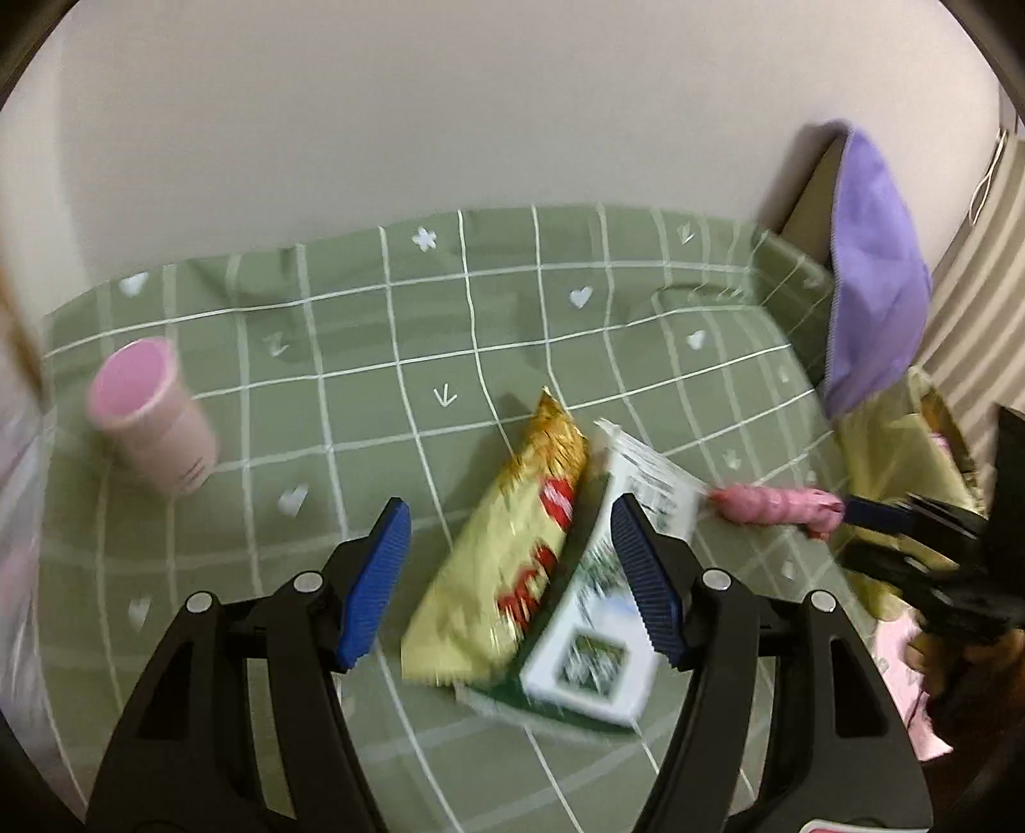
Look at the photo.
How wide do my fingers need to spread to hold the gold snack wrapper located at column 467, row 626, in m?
0.041
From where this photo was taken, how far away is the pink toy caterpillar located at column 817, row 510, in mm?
230
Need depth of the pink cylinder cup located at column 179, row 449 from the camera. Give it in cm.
13.3
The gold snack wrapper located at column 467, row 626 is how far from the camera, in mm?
128
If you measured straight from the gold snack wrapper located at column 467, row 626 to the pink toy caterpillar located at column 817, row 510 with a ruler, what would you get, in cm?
27.5
